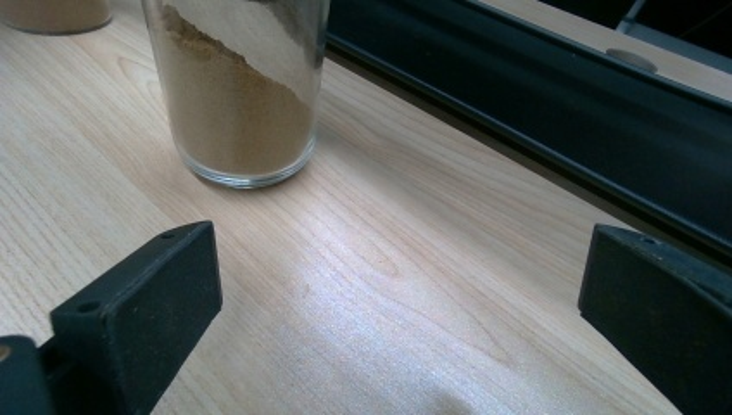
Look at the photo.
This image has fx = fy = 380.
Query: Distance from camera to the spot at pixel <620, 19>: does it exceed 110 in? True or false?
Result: false
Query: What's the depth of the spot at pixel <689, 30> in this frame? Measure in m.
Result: 1.251 m or so.
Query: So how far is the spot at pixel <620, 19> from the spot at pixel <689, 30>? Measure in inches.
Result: I get 8.7 in.
